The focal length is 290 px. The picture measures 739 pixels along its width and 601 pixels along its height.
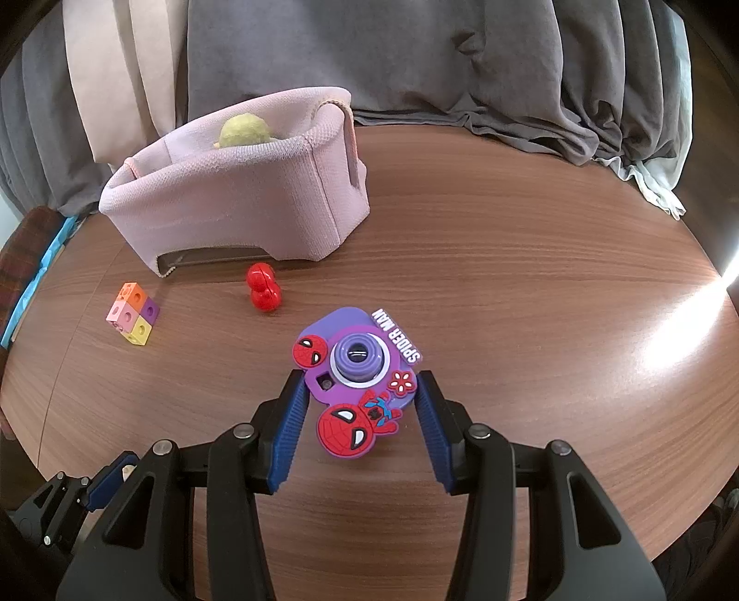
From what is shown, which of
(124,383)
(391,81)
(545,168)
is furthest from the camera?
(391,81)

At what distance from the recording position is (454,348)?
16.9 centimetres

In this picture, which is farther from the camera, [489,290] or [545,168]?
[545,168]

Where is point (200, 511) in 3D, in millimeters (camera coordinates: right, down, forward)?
(-98, 128, 115)

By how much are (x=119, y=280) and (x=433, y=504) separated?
1.261 ft

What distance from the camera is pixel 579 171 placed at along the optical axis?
30.9 cm

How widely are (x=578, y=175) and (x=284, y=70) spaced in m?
0.494

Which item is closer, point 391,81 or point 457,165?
point 457,165

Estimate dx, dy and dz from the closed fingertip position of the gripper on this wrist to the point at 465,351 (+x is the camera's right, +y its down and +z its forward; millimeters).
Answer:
(63, -5, 38)

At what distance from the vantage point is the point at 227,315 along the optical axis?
0.663 ft

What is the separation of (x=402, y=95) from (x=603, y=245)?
373 mm

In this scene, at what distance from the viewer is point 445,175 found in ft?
0.974

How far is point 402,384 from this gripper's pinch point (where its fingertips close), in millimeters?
26

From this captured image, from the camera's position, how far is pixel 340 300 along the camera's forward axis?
7.87 inches

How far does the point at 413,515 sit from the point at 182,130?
395 mm

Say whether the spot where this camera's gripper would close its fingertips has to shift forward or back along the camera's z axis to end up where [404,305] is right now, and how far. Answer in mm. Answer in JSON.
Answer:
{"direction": "forward", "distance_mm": 63}

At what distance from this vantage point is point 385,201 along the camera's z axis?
27.1cm

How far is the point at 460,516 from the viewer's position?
10.8 cm

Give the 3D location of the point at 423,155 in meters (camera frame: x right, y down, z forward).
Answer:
(0.082, -0.192, 0.335)

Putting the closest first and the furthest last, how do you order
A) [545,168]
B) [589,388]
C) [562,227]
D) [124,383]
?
[589,388], [124,383], [562,227], [545,168]

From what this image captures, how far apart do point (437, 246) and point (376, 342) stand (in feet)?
0.454

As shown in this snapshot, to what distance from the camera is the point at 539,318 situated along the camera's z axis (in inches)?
6.84

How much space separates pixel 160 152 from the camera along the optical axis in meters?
0.224

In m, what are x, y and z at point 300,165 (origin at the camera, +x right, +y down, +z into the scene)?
(-0.035, -0.078, 0.149)

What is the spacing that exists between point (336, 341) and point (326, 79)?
1.540ft

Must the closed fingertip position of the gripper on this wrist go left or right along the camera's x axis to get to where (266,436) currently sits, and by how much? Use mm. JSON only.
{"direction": "left", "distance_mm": 30}

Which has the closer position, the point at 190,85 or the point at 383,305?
the point at 383,305
